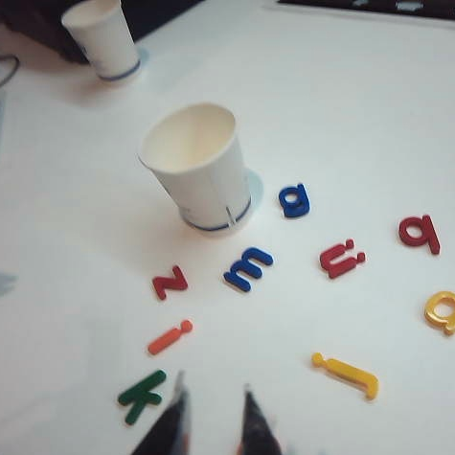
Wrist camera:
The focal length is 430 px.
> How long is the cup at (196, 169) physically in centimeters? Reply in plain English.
I make the cup at (196, 169) about 9.3 cm.
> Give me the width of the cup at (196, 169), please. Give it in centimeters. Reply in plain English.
Probably around 6.2 cm.
